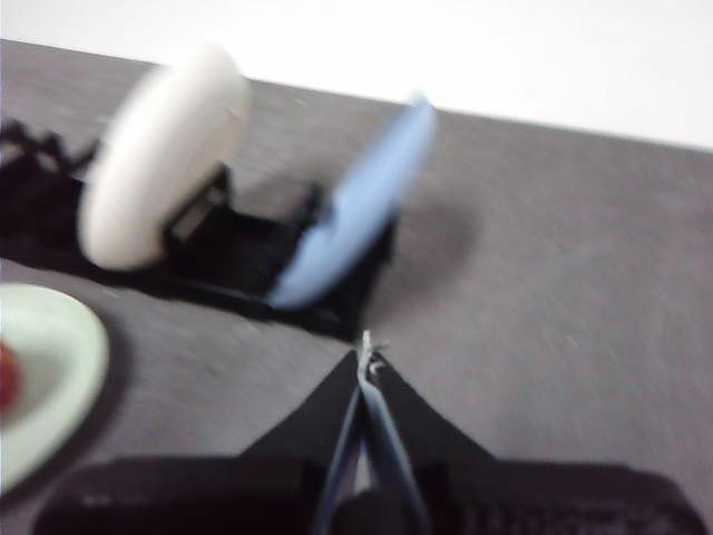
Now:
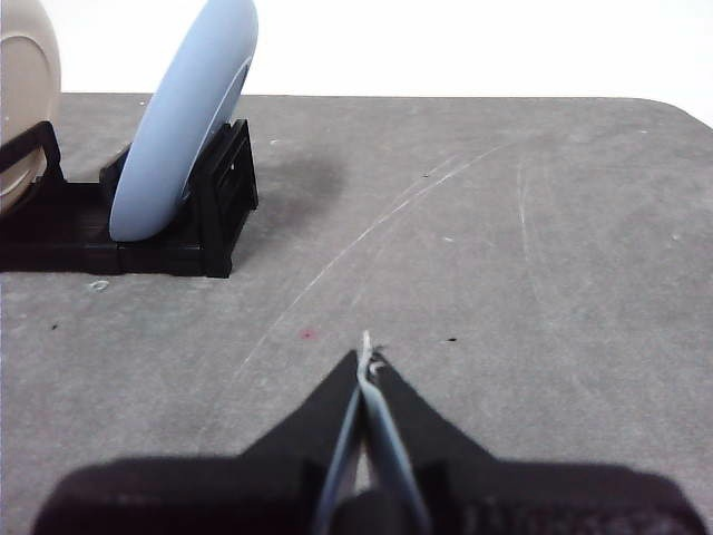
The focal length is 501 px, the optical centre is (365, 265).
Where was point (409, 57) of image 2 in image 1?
[572, 87]
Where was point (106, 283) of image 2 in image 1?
[258, 333]
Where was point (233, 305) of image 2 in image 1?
hidden
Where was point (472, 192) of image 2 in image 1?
[609, 282]
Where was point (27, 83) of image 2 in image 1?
[214, 140]
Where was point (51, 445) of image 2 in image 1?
hidden
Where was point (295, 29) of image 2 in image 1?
[457, 46]
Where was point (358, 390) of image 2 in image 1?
on the gripper
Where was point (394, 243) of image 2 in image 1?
[516, 337]
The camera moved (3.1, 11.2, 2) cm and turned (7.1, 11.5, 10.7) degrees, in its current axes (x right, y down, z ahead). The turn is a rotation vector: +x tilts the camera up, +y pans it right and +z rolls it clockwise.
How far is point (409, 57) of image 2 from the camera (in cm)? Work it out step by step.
Match in image 1: (572, 87)
Lens distortion: small
With the camera's turn undone = (572, 87) rotated by (-7.1, -11.5, -10.7) degrees = (430, 138)
Disparity in y = 138 − 57 = 81 px
Pixels from centre = 138 − 265 = -127 px
Depth = (focal length × move down − pixels from centre × move ahead) ÷ disparity = (501 × 11.2 − (-127) × 2) ÷ 81 = (5611.2 − (-254)) ÷ 81 = 5865.2 ÷ 81 = 72.4 cm
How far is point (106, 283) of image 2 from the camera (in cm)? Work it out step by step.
Match in image 1: (258, 333)
Lens distortion: small
With the camera's turn undone = (258, 333) rotated by (-7.1, -11.5, -10.7) degrees = (165, 435)
Disparity in y = 435 − 283 = 152 px
Pixels from centre = 435 − 265 = 170 px
Depth = (focal length × move down − pixels from centre × move ahead) ÷ disparity = (501 × 11.2 − 170 × 2) ÷ 152 = (5611.2 − 340) ÷ 152 = 5271.2 ÷ 152 = 34.7 cm
